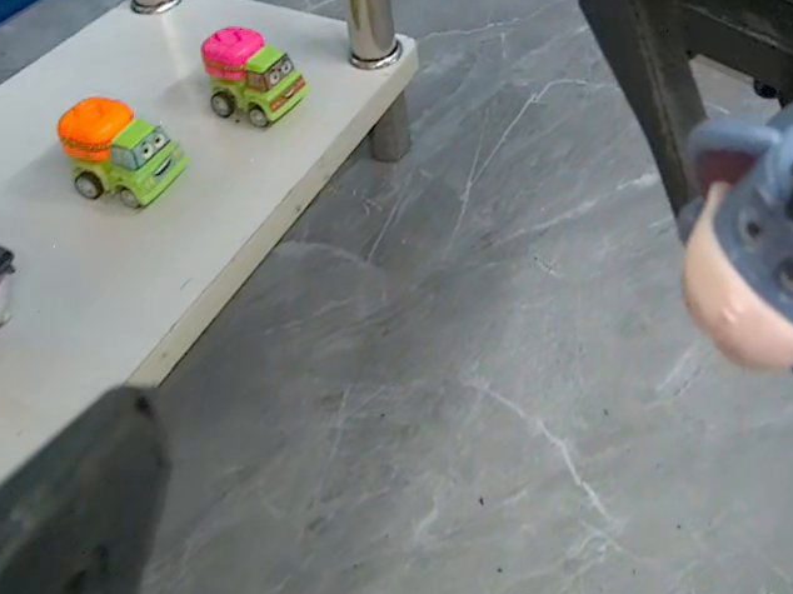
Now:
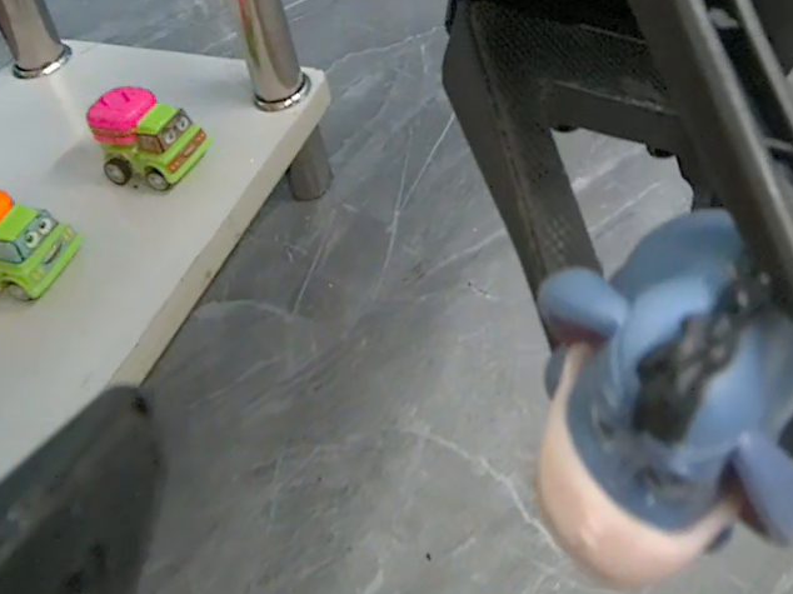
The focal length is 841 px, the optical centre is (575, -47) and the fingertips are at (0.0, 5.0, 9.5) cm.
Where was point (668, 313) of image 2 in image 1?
out of view
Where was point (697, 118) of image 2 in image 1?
out of view
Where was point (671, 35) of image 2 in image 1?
out of view
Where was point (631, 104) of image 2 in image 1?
[750, 35]
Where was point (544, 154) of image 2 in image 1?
[677, 58]
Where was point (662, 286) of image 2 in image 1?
out of view
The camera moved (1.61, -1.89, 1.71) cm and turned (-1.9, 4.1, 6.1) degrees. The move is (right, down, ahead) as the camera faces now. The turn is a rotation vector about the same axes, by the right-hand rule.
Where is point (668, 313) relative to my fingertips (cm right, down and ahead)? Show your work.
In image 1: out of view, so can't triangulate
Estimated depth ~ 8.2 cm
Right of the camera ~ 0.9 cm
Down from the camera ~ 3.3 cm
Offset = (right, down, depth) - fingertips = (0.9, 3.3, 8.2) - (0.0, 5.0, 9.5) = (0.9, -1.7, -1.3) cm
Between the fingers? no
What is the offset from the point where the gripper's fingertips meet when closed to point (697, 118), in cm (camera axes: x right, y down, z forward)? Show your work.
In image 1: out of view, so can't triangulate
Estimated depth ~ 9.3 cm
Right of the camera = (x - centre x) * depth / focal length = (697 - 575) * 9.3 / 841 = 1.3 cm
Down from the camera = (y - centre y) * depth / focal length = (118 - (-47)) * 9.3 / 841 = 1.8 cm
Offset = (right, down, depth) - fingertips = (1.3, 1.8, 9.3) - (0.0, 5.0, 9.5) = (1.3, -3.2, -0.2) cm
Between the fingers? no
